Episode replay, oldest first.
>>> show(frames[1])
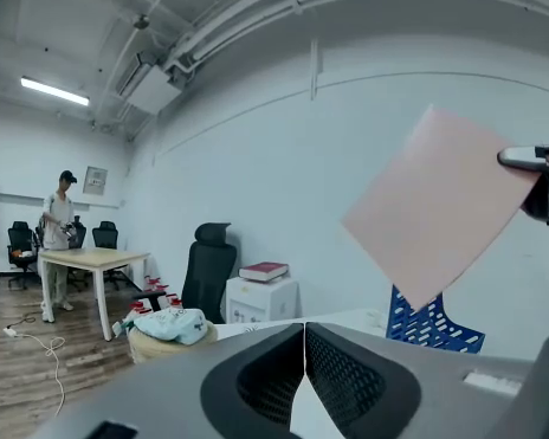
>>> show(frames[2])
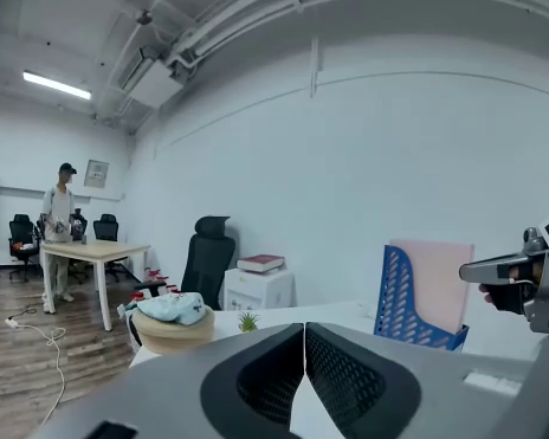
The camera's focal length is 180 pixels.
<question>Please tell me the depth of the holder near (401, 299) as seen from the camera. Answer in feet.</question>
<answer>1.3</answer>
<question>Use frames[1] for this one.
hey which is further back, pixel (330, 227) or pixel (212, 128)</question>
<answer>pixel (212, 128)</answer>
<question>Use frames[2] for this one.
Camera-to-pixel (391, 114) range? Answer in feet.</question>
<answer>2.8</answer>
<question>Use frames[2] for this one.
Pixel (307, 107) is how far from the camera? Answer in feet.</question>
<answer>3.8</answer>
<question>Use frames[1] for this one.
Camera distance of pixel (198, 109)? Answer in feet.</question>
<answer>6.9</answer>
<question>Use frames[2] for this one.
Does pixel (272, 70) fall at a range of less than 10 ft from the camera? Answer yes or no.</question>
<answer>Yes.</answer>
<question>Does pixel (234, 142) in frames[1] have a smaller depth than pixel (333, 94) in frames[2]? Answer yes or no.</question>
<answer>No.</answer>
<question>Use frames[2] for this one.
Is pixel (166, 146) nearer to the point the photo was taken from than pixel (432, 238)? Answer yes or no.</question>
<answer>No.</answer>
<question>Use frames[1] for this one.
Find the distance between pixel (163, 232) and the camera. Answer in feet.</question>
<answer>7.1</answer>
